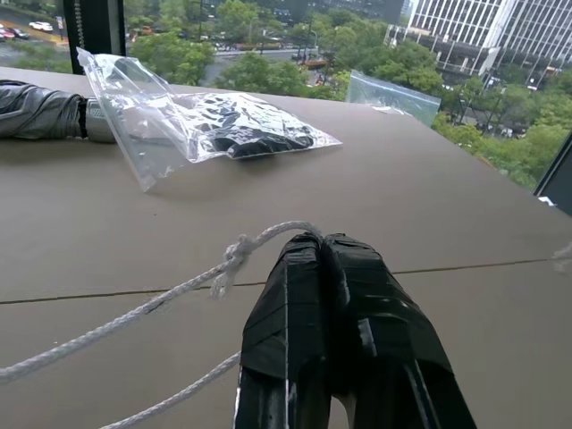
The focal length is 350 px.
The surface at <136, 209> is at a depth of 23.2 centimeters.
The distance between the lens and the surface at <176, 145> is 30.0 centimeters.
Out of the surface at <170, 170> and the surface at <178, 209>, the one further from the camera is the surface at <170, 170>.
